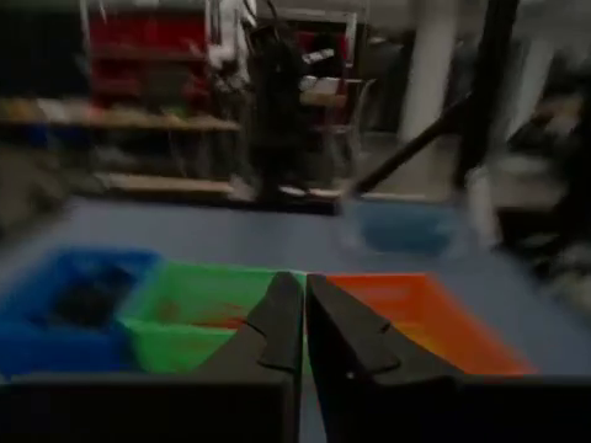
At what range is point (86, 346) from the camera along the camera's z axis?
0.282 m

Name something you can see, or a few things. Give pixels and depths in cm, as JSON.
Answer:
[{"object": "baskets", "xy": [201, 307], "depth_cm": 39.9}]

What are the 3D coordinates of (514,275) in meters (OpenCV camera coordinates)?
(0.301, 0.074, 0.568)

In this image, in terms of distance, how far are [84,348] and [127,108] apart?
10.112ft

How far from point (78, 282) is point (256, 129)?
42.1cm

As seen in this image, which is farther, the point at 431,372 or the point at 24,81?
the point at 24,81

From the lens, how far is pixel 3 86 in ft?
10.798

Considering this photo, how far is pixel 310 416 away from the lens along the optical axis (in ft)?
0.980

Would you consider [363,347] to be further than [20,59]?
No

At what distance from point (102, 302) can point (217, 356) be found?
336 millimetres

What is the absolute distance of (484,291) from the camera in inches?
20.31

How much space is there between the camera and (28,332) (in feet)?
0.907

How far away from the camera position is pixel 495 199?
798 millimetres

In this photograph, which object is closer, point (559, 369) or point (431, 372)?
point (431, 372)

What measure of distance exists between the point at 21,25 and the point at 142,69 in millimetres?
1088

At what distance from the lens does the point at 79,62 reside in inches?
131.66

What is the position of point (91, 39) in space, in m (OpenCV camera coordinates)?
(-1.793, -1.597, 3.379)

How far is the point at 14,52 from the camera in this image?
10.668ft
